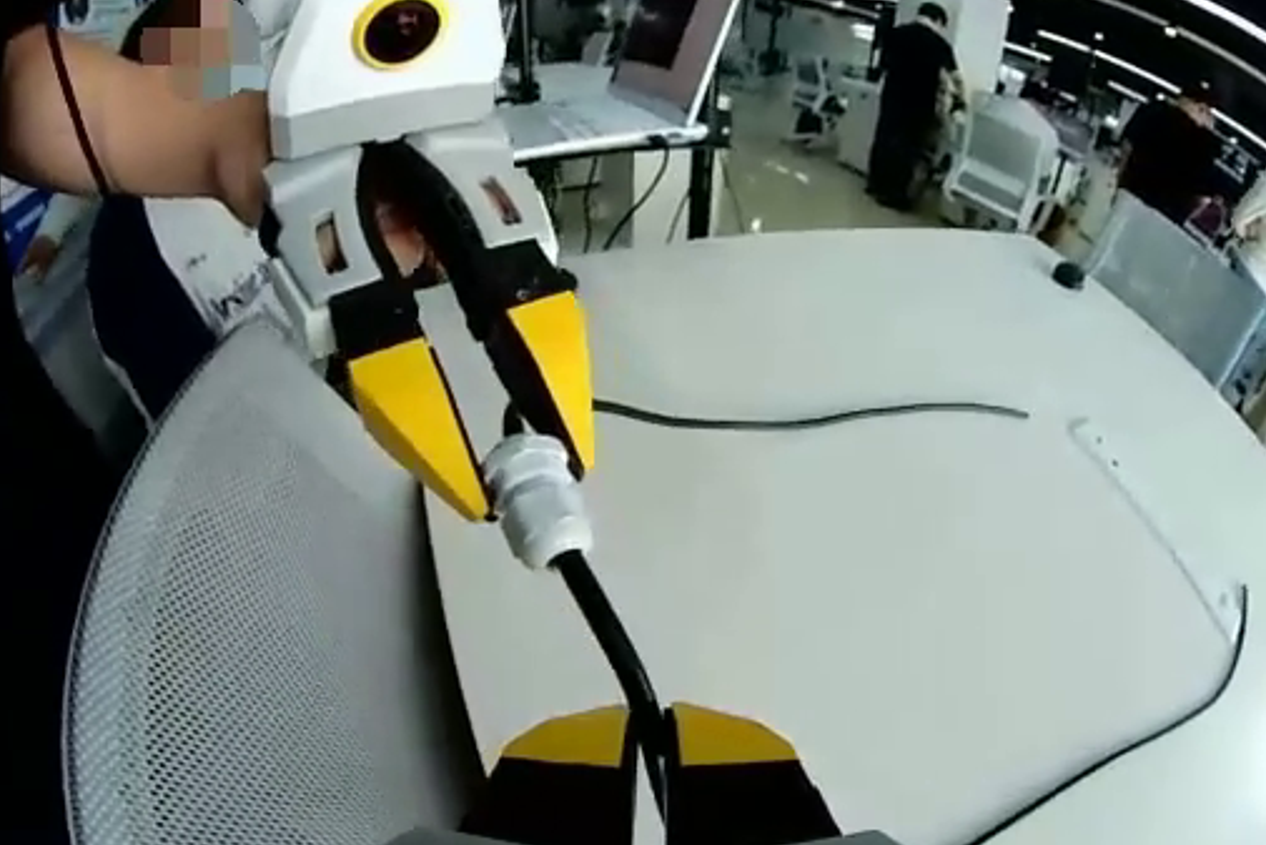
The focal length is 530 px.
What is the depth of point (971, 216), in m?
2.621
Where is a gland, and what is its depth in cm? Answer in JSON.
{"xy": [535, 507], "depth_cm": 12.1}
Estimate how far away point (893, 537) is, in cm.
32.6
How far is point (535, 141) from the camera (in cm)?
51.3
